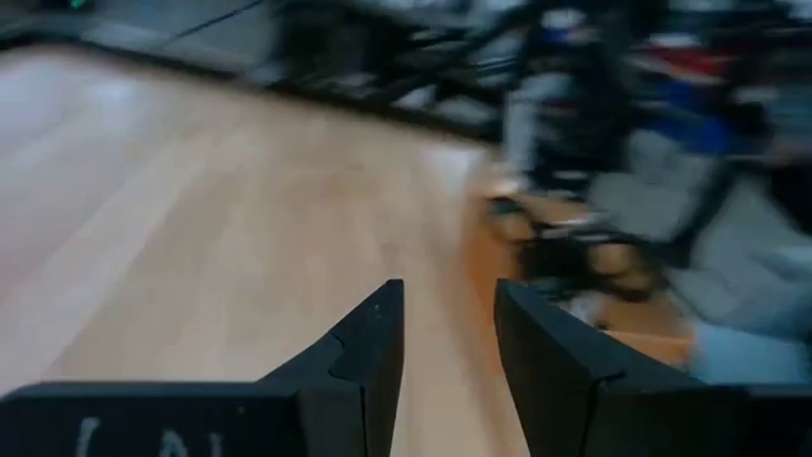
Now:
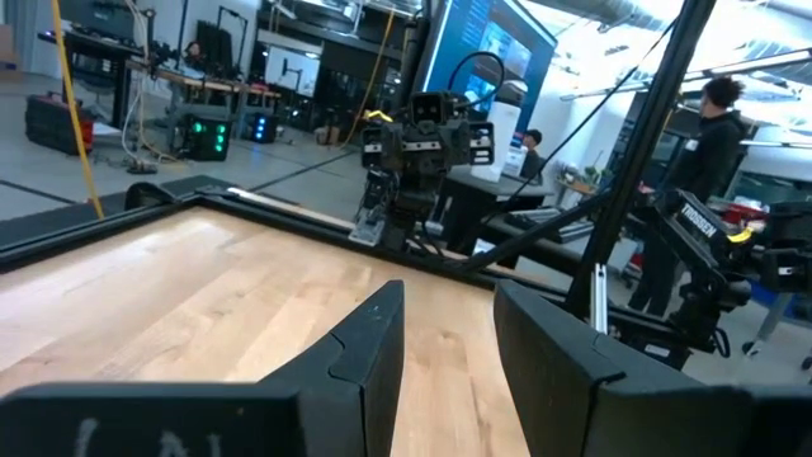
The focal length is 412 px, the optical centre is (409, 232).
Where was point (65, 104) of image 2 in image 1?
out of view
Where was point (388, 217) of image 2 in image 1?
[287, 49]
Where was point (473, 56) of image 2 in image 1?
out of view
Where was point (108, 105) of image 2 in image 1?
out of view
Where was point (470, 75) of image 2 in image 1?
out of view
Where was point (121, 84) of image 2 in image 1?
out of view
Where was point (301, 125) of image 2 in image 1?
out of view
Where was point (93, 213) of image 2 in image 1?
out of view
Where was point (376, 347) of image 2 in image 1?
on the gripper
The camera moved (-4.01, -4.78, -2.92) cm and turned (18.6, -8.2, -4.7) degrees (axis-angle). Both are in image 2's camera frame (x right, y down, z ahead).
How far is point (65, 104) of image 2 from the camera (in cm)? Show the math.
Match in image 1: out of view, so can't triangulate
Estimated depth: about 321.5 cm
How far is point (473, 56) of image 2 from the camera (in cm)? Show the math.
Match in image 1: out of view, so can't triangulate
Estimated depth: about 109.9 cm
